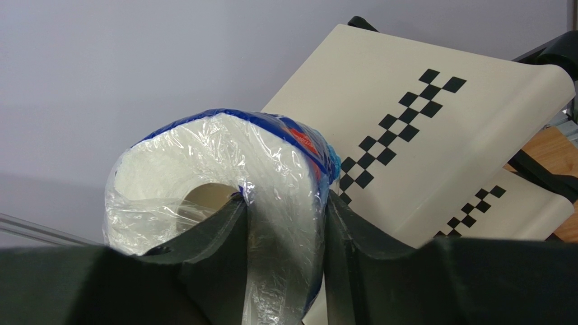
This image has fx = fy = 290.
the depth at the blue-wrapped paper roll at (203,155)? Tell me briefly. Answer: The blue-wrapped paper roll at (203,155) sits about 12.8 centimeters away.
Can you tell me whether pixel (138,263) or pixel (287,280) is closer to the camera? Tell me briefly. Answer: pixel (138,263)
Of the two, pixel (365,120) and pixel (228,85), which is closest to the camera? Tell me briefly. Answer: Pixel (365,120).
Give the depth of pixel (170,264) relative to the camera. Tell me briefly. Answer: I'd estimate 4.9 centimeters.
Looking at this photo, is pixel (506,68) or pixel (60,95) farther from where the picture was taken? Tell me briefly. Answer: It's pixel (60,95).
